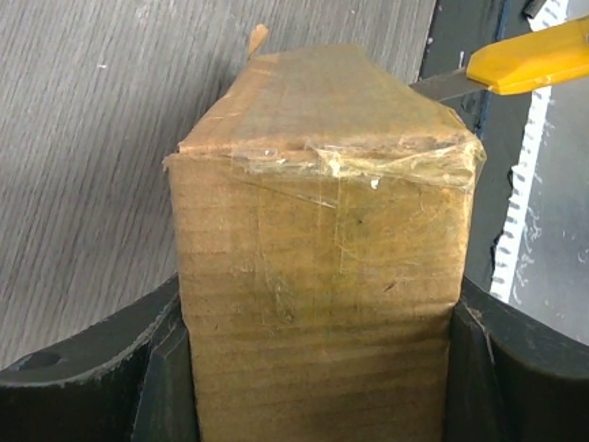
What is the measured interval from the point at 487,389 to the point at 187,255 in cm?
5.3

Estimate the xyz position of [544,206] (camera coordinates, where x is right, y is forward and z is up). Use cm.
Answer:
(19.2, 39.6, 1.1)

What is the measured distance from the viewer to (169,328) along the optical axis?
9.6 cm

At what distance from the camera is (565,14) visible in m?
0.399

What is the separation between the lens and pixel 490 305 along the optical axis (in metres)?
0.097

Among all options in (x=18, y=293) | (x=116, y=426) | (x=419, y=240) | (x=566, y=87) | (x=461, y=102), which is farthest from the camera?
(x=566, y=87)

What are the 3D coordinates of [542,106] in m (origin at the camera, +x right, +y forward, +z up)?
(0.189, 0.390, 0.087)

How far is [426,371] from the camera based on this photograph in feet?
0.336

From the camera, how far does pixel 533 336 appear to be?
84mm

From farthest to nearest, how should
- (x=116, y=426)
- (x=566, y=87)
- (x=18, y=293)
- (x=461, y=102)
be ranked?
(x=566, y=87) → (x=461, y=102) → (x=18, y=293) → (x=116, y=426)

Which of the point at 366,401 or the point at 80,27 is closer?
the point at 366,401

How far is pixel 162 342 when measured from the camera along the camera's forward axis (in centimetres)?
9.1

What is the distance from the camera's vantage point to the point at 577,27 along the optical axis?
0.117 meters

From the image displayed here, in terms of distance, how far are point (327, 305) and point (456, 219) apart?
28 mm

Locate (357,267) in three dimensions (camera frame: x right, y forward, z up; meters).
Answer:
(0.011, 0.095, -0.008)

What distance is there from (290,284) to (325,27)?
23.2 centimetres

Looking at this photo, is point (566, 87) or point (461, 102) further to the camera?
point (566, 87)

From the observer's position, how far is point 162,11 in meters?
0.250

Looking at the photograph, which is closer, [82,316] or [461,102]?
[82,316]

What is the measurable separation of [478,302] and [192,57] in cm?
20.3

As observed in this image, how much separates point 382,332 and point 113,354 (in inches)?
1.84

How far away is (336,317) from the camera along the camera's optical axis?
98 mm
